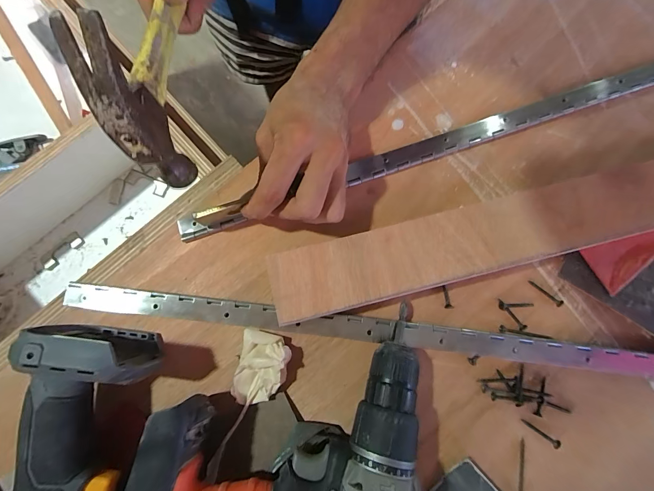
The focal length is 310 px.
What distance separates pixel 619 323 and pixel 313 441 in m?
0.30

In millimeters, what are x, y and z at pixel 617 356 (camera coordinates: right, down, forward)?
(256, 97, 277)

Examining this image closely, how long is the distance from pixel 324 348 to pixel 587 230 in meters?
0.25

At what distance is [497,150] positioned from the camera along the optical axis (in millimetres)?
313

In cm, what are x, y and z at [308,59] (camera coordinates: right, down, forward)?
(-1.6, -15.6, 26.3)

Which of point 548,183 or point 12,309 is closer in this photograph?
point 548,183

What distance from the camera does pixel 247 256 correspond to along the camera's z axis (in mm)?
294

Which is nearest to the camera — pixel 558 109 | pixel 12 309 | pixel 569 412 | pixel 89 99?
pixel 89 99

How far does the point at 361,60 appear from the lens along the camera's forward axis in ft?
0.90

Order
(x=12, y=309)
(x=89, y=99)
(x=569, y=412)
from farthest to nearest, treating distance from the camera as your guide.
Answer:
(x=12, y=309) → (x=569, y=412) → (x=89, y=99)

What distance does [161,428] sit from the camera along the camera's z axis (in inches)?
8.38

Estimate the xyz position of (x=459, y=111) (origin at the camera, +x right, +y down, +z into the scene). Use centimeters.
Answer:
(13.5, -13.7, 32.0)

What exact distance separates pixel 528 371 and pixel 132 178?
1.863ft

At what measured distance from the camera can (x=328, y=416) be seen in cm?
27.4

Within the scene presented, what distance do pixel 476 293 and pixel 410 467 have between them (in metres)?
0.16

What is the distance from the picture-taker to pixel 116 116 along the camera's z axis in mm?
169

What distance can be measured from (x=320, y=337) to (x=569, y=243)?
234mm

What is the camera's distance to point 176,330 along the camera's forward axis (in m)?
0.28

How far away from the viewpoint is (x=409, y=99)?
0.32m

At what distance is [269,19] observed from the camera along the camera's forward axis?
50.7 centimetres

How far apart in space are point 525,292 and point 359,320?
0.515ft

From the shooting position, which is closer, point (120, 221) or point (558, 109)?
point (558, 109)
